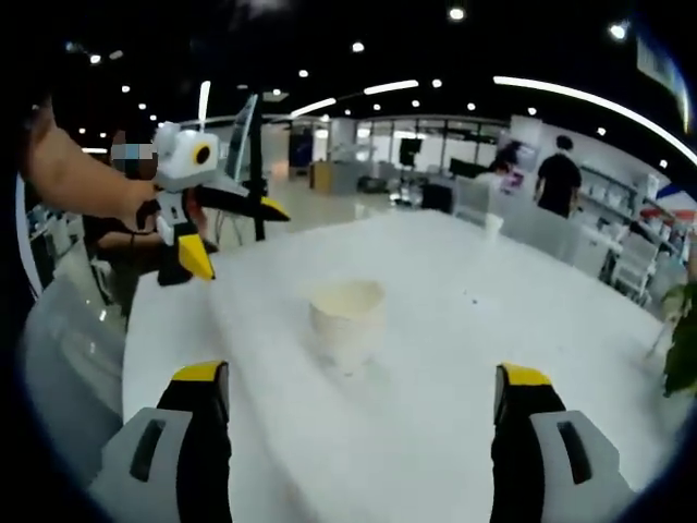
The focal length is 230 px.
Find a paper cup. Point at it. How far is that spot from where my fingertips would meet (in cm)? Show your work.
Where the fingertips would meet: at (378, 359), depth: about 12.8 cm
Paper cup: at (362, 316), depth: about 20.7 cm
Forward = object depth - fingertip depth = 20.7 - 12.8 = 7.9 cm
Right of the fingertips: about -0.9 cm
Down from the fingertips: about -0.9 cm
Distance = sqrt(forward^2 + right^2 + down^2) = sqrt(7.9^2 + (-0.9)^2 + (-0.9)^2) = 8.0 cm
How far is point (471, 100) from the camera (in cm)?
373.0
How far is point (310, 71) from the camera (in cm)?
340.2
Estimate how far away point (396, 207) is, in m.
4.544
